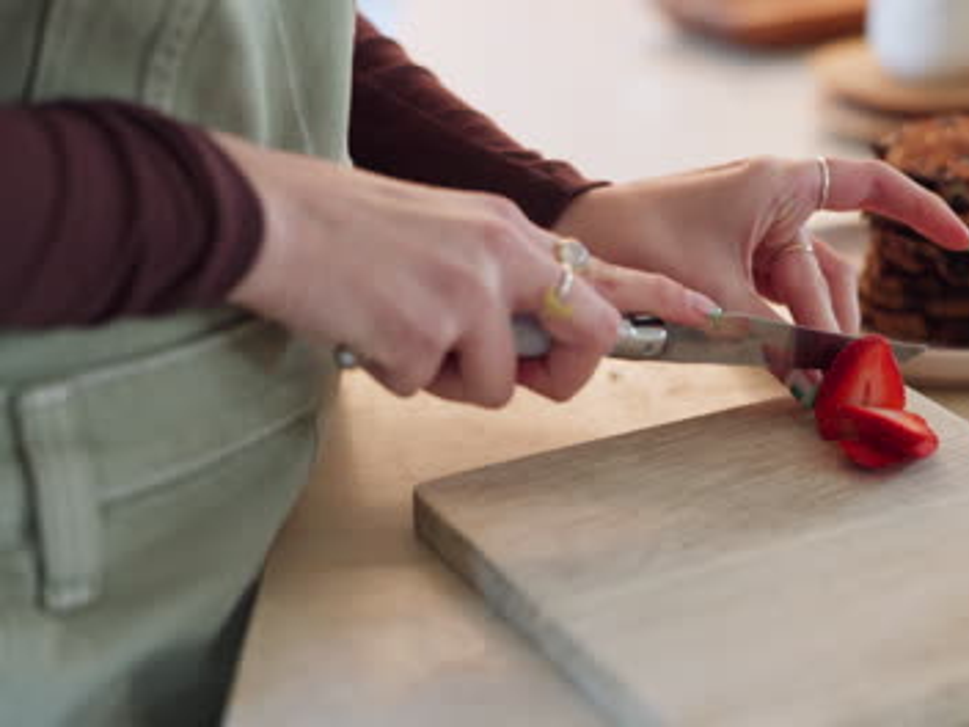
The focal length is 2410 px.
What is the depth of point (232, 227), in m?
0.729
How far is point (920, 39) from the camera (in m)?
1.297
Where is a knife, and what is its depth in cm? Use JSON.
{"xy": [700, 342], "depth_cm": 87.1}
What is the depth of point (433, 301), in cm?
77.4
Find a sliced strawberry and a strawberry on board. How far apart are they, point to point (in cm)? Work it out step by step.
Sliced strawberry: at (885, 433), depth ≈ 86.0 cm
Strawberry on board: at (871, 408), depth ≈ 86.9 cm
Gap in the image plane ≈ 1.0 cm
Depth gap = 86.9 − 86.0 = 0.9 cm
Distance = √(gap in the image plane² + depth gap²) = √(1.0² + 0.9²) = 1.3 cm
